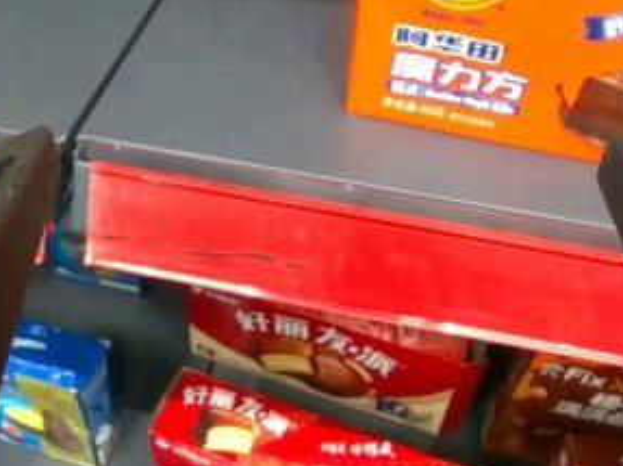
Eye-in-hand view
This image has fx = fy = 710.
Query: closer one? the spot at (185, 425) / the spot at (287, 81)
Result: the spot at (287, 81)
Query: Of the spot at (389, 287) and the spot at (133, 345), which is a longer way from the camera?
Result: the spot at (133, 345)
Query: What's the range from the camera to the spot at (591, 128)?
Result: 26.6 cm
